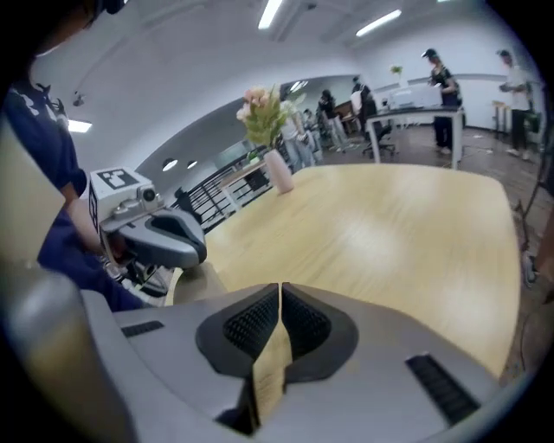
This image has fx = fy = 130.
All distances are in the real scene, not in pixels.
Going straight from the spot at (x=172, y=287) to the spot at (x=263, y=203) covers 14 inches.
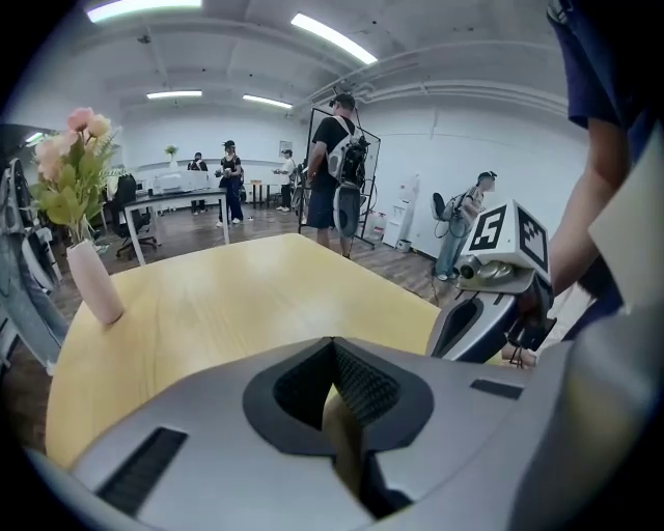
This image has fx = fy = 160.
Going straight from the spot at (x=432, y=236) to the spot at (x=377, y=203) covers 50 inches.
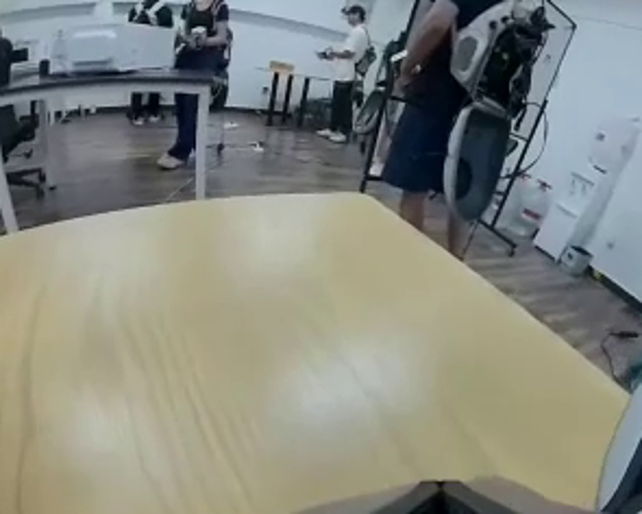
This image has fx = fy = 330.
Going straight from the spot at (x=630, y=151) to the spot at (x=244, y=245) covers 115 inches.
